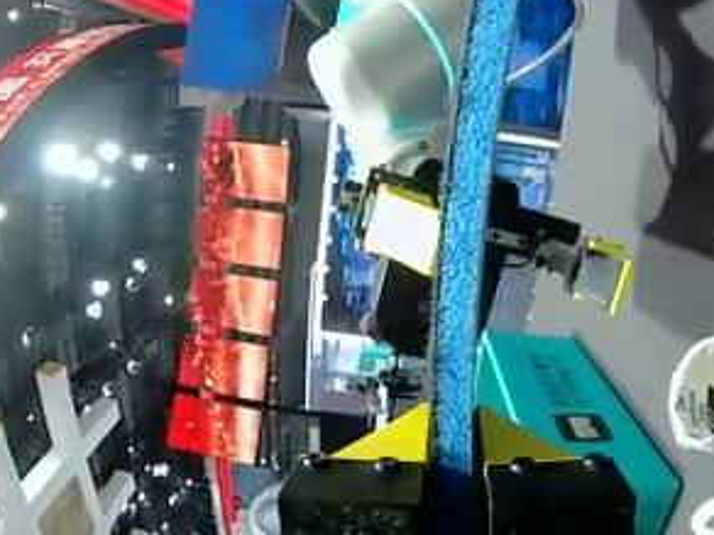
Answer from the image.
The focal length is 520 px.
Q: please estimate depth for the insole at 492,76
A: 7.7 cm, roughly.
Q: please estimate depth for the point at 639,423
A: 48.7 cm, roughly.
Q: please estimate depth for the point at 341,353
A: 669.7 cm, roughly.
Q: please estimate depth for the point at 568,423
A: 49.1 cm, roughly.
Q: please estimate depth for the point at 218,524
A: 718.5 cm, roughly.
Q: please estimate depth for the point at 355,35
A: 38.6 cm, roughly.
